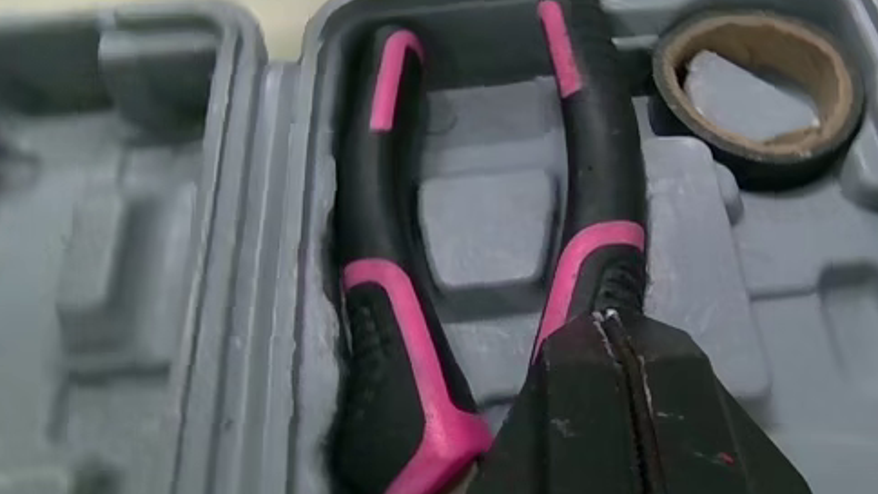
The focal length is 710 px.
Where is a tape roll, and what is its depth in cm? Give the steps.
Location: (753, 40)
Edge pixels: (653, 100), (862, 100)
Size in pixels = 862 - 653 = 209 px
Physical size ≈ 4.1 cm
Distance from the camera = focal length × physical size / size in pixels = 710 × 4.1 / 209 = 13.9 cm
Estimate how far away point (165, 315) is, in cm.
12.0
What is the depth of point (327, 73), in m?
0.142
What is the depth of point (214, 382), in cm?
10.7
